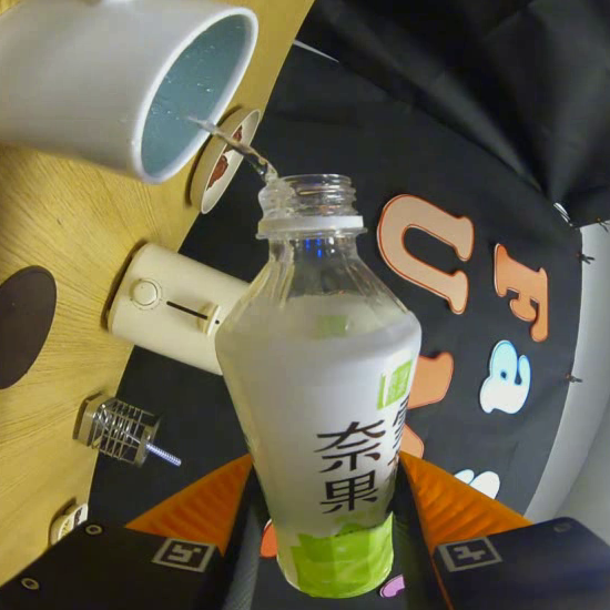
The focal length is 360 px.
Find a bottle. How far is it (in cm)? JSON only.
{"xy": [318, 334], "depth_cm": 8.3}
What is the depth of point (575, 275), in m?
1.278
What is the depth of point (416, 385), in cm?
77.5
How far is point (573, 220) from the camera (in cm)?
131.5
